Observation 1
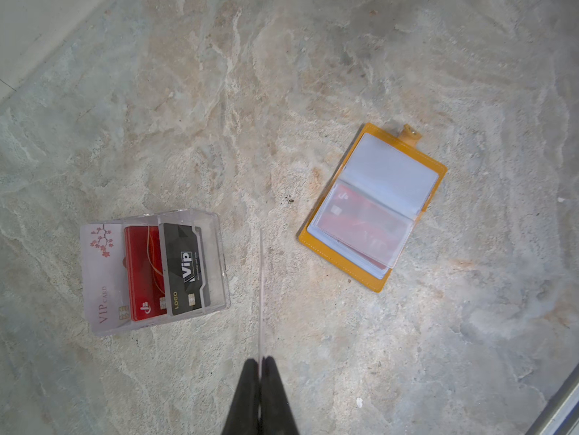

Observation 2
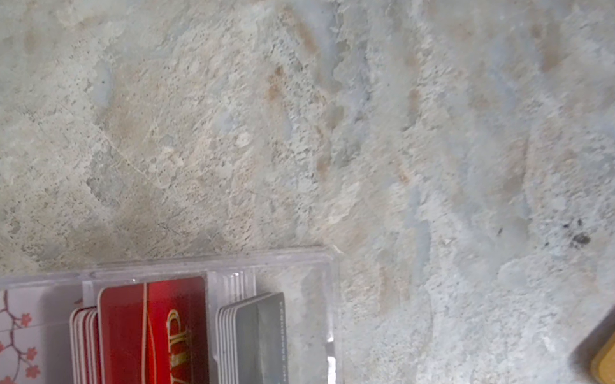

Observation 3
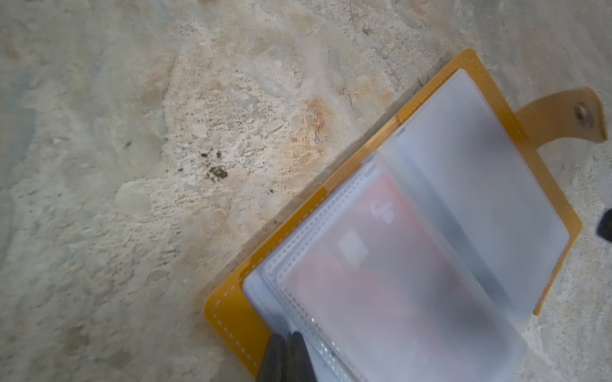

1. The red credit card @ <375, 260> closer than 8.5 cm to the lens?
No.
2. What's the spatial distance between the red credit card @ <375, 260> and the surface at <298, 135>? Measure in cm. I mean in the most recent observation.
5.2 cm.
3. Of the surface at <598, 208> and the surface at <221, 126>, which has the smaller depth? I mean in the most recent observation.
The surface at <221, 126>.
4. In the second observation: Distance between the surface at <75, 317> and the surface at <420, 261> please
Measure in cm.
13.3 cm.
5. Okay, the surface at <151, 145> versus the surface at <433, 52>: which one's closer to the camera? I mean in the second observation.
The surface at <151, 145>.
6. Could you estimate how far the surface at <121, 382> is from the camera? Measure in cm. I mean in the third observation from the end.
24.6 cm.
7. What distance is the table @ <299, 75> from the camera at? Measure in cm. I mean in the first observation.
33.1 cm.
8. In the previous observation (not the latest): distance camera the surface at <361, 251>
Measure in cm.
17.8 cm.
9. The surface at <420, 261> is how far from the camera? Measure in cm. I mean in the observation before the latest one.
18.3 cm.
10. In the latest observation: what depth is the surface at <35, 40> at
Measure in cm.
8.4 cm.
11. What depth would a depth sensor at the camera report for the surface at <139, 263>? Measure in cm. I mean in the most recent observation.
9.0 cm.
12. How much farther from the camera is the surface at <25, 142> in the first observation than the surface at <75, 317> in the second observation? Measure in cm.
20.5 cm.
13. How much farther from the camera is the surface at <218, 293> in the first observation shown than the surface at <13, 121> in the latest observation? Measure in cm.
18.7 cm.
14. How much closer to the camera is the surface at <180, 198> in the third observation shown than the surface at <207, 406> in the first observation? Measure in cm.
15.2 cm.
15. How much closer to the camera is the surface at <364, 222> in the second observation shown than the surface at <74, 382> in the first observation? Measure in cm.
6.3 cm.
